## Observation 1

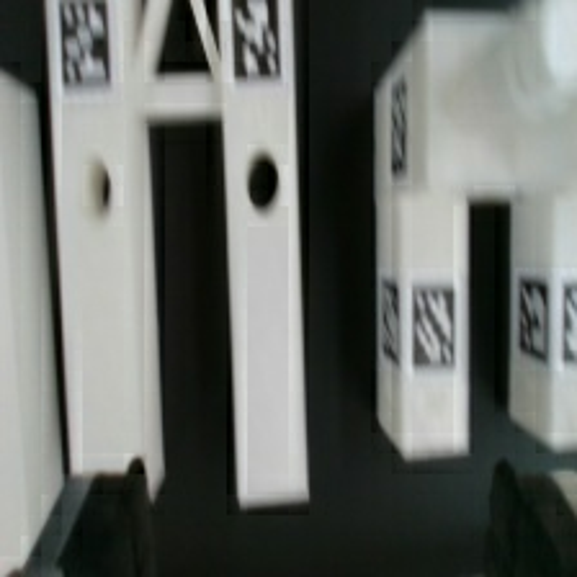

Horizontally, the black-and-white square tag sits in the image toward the right.
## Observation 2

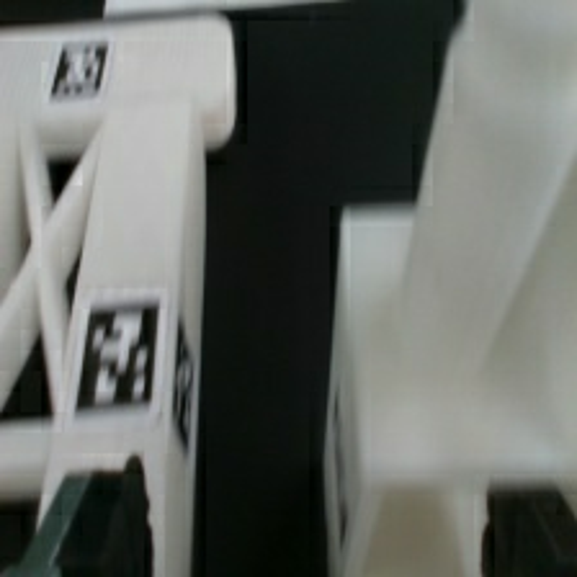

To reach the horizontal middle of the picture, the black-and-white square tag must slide right.
